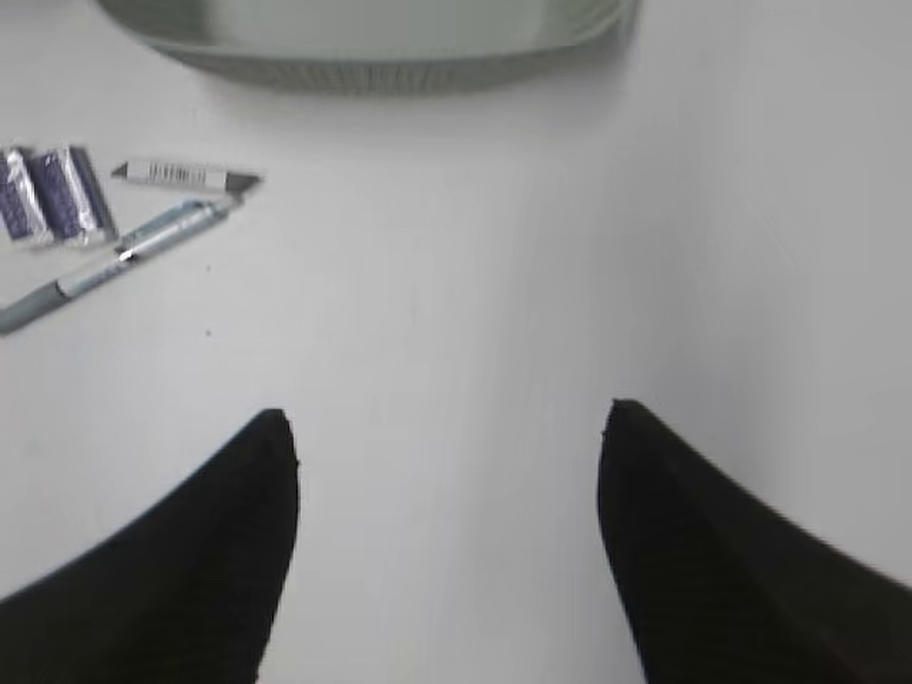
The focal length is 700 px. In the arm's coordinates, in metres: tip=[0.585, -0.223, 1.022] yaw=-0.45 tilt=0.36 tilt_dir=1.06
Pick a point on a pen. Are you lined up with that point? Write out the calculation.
Pen: pixel (114, 264)
Going straight down, the gripper lands at: (431, 333)
Offset right in the picture ≈ -0.152 m
Offset up in the picture ≈ 0.035 m
Picture right, in the arm's axes = (cos(yaw), sin(yaw)) = (cos(-0.45), sin(-0.45)) = (0.900, -0.435)
Picture up, in the arm's axes = (-sin(yaw), cos(yaw)) = (0.435, 0.900)
Move = offset right × picture right + offset up × picture up = -0.152 × (0.900, -0.435) + 0.035 × (0.435, 0.900) = (-0.122, 0.098) m
Target = tip + move = (0.585, -0.223) + (-0.122, 0.098) = (0.463, -0.125) m
Length of the move = √((-0.122)² + 0.098²) = 0.156 m
Lined up (within 0.02 m)? 0.156 ≥ 0.02, so no
